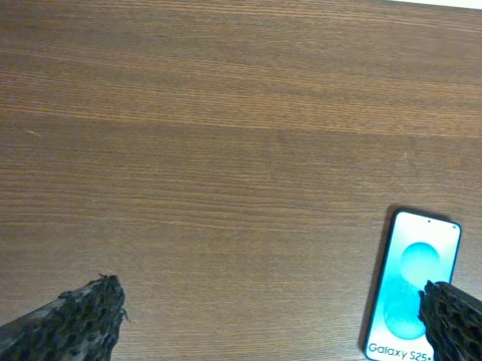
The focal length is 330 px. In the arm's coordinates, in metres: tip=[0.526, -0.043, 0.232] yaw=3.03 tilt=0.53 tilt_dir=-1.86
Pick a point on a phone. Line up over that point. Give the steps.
Phone: at (421, 254)
Going straight down, the gripper lands at: (252, 228)
Offset right in the image ≈ 0.178 m
Offset up in the image ≈ -0.025 m
Image right, in the arm's axes = (cos(yaw), sin(yaw)) = (cos(3.03), sin(3.03)) = (-0.994, 0.111)
Image up, in the arm's axes = (-sin(yaw), cos(yaw)) = (-0.111, -0.994)
Move = offset right × image right + offset up × image up = 0.178 × (-0.994, 0.111) + (-0.025) × (-0.111, -0.994) = (-0.174, 0.045) m
Goal = tip + move = (0.526, -0.043) + (-0.174, 0.045) = (0.352, 0.002) m
Distance to move = √((-0.174)² + 0.045²) = 0.180 m
Lined up already (within 0.02 m)? 0.180 ≥ 0.02, so no
